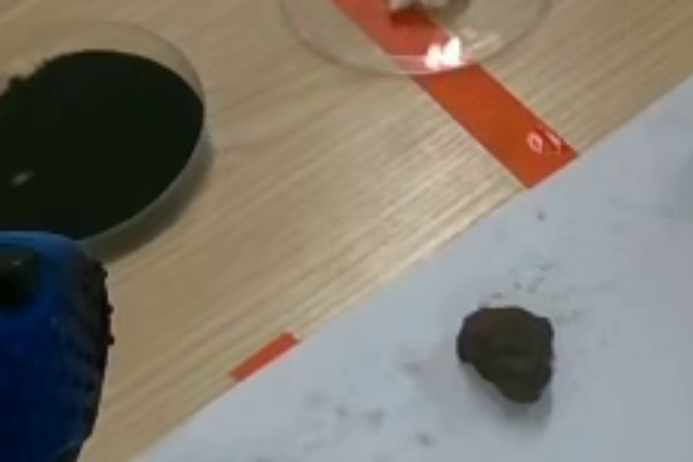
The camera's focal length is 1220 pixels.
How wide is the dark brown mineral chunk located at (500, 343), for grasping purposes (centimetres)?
2.6 centimeters
